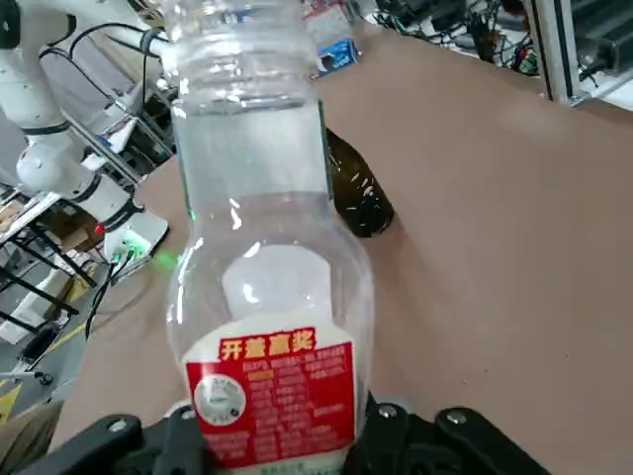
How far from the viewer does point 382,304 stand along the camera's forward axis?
0.568 metres

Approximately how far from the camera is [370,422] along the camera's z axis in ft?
0.337

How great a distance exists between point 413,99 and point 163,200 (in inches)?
37.04

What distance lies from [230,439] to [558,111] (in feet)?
2.391

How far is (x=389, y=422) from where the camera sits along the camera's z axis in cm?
10.1

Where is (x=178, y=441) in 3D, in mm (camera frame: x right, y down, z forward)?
(-33, 48, 90)

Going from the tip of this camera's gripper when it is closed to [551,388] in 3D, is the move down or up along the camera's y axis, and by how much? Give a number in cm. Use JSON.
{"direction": "down", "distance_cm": 9.8}

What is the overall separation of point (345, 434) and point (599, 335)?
42.2 cm

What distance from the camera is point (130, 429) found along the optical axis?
0.315 ft

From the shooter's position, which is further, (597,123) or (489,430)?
(597,123)

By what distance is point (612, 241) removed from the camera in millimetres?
448

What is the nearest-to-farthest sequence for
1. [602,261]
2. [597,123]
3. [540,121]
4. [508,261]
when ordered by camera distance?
[602,261], [508,261], [597,123], [540,121]

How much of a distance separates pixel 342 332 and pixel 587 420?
1.279ft

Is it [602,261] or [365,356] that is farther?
[602,261]

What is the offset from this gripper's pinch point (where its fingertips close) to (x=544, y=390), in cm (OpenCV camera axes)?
(24.1, 10.0, 23.4)

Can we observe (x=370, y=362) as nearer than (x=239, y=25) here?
No

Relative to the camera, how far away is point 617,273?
424 mm

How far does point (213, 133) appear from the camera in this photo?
94mm

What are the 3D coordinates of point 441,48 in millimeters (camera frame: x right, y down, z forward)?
(323, -496, 993)

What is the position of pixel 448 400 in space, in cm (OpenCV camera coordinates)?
(14.8, 18.3, 43.2)

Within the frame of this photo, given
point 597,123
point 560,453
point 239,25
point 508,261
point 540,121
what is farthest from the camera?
point 540,121

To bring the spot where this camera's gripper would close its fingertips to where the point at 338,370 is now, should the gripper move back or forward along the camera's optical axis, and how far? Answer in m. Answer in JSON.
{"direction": "back", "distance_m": 0.064}

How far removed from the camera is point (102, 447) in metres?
0.090

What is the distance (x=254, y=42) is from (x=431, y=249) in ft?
1.744

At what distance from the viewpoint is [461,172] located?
0.658 metres

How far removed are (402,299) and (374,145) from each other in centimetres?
42.6

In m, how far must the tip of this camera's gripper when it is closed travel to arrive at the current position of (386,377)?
0.369
